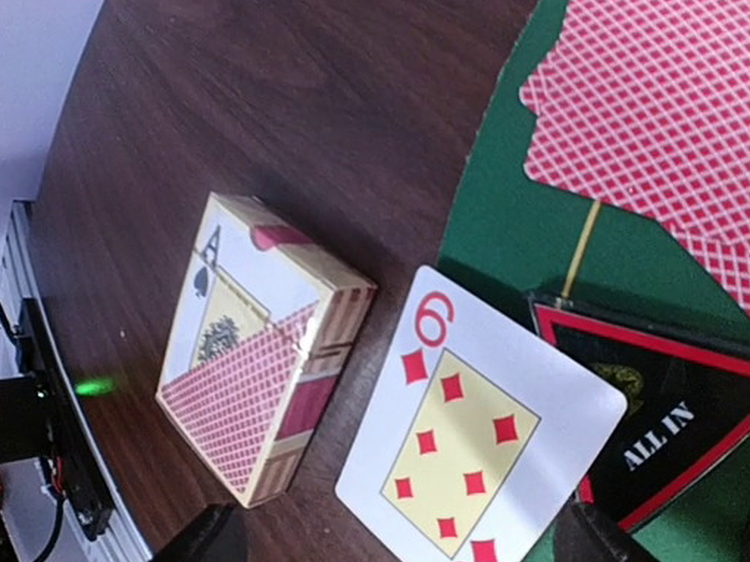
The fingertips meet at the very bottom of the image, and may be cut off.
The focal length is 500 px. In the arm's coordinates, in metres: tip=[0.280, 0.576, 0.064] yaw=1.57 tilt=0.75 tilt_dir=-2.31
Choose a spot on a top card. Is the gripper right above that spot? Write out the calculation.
Top card: pixel (484, 427)
Spot straight below the gripper: (474, 485)
Offset right in the picture ≈ 0.003 m
Offset up in the picture ≈ 0.017 m
Picture right, in the arm's axes = (cos(yaw), sin(yaw)) = (cos(1.57), sin(1.57)) = (0.001, 1.000)
Picture up, in the arm's axes = (-sin(yaw), cos(yaw)) = (-1.000, 0.001)
Move = offset right * picture right + offset up * picture up = 0.003 * (0.001, 1.000) + 0.017 * (-1.000, 0.001) = (-0.017, 0.003) m
Target = tip + move = (0.280, 0.576) + (-0.017, 0.003) = (0.263, 0.579) m
Distance to move = sqrt((-0.017)^2 + 0.003^2) = 0.017 m
Lined up (within 0.02 m)? 0.017 < 0.02, so yes
